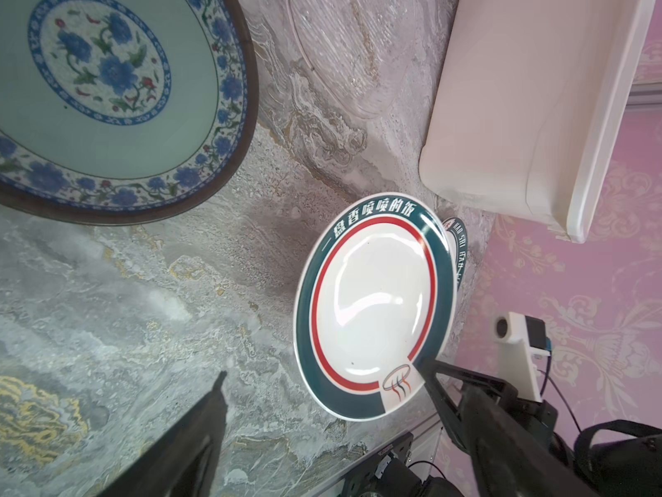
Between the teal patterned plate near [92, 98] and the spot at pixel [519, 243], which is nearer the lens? teal patterned plate near [92, 98]
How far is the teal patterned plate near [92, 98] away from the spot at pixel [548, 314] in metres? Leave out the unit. 0.788
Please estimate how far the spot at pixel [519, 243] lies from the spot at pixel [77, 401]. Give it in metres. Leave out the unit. 0.783
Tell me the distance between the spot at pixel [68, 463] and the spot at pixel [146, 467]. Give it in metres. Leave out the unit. 0.174
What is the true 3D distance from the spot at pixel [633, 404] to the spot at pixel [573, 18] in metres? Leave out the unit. 0.637
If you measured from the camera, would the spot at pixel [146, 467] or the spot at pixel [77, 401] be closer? spot at pixel [146, 467]
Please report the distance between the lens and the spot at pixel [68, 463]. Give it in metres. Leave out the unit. 0.175
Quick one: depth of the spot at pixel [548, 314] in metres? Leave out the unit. 0.601
